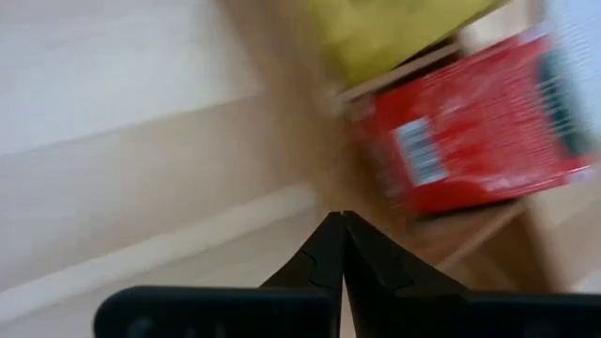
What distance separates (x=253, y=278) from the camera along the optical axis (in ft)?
0.459

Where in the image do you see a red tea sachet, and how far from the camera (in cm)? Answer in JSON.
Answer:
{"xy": [474, 127], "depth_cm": 12.7}

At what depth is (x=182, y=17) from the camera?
0.133 meters

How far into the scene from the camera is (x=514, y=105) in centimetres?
12.1

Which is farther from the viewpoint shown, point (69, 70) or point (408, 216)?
point (408, 216)

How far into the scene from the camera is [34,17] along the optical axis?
11.4 cm

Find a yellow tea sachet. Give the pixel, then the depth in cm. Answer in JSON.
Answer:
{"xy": [404, 29], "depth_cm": 11.8}

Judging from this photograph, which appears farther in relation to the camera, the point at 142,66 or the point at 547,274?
the point at 547,274

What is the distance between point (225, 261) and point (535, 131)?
141 mm

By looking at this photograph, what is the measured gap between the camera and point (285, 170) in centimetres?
14.8

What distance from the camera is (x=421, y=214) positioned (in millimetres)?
151

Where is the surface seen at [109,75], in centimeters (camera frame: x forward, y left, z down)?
(12.2, 7.9, -3.9)

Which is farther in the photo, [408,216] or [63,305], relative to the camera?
[408,216]

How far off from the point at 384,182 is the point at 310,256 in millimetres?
100

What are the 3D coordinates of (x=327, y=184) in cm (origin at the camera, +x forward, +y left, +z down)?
(15.5, -1.2, 0.6)

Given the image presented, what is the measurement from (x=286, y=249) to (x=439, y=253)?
0.068 m

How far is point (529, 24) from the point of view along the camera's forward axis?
217mm

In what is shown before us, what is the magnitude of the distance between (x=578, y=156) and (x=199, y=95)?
0.161 meters

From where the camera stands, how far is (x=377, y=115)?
14.5cm
